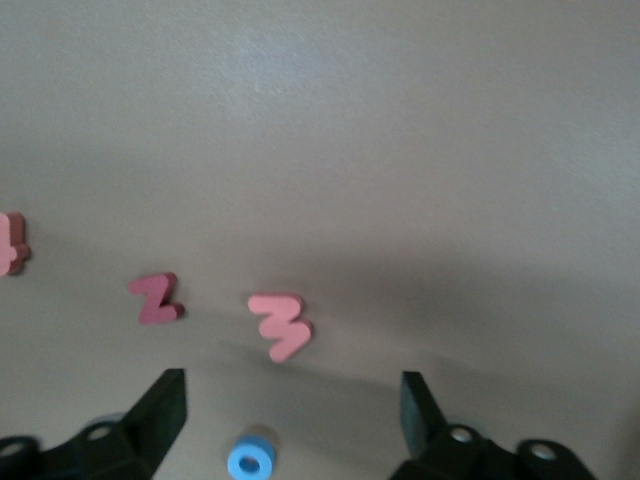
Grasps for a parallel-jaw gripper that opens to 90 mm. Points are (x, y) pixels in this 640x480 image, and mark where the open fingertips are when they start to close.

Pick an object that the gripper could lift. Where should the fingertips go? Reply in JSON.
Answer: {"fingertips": [[118, 301], [198, 290]]}

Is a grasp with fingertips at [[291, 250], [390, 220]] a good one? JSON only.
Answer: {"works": false, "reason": "misses"}

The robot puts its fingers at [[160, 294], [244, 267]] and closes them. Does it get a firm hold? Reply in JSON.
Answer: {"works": false, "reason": "misses"}

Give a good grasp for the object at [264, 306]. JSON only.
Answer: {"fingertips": [[242, 336], [327, 305]]}

